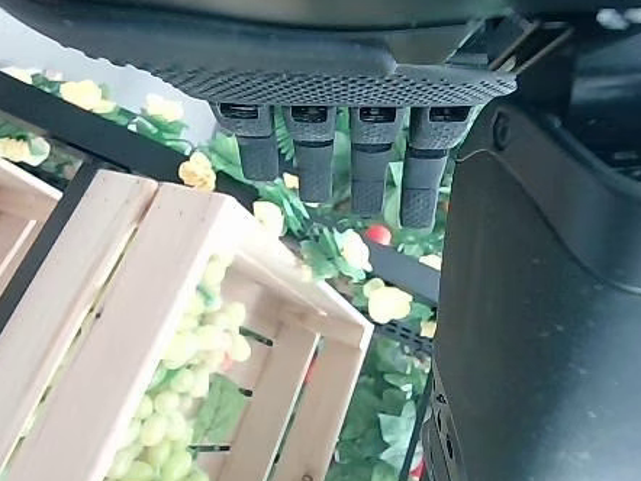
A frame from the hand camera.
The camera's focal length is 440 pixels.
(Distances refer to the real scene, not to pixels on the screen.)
point (x=84, y=480) to point (x=286, y=458) straight line:
0.448 m
camera range to point (x=47, y=226):
0.370 m
range to point (x=286, y=458):
0.658 m
Euclidean point (x=361, y=100)–point (x=47, y=226):
0.361 m
point (x=216, y=232) z distance from camera:
0.309 m
point (x=84, y=480) camera depth:
0.259 m
depth order point (x=521, y=54) vs point (x=313, y=404) - farther:
Point (x=313, y=404)
point (x=361, y=100) distance from lens:
0.093 m
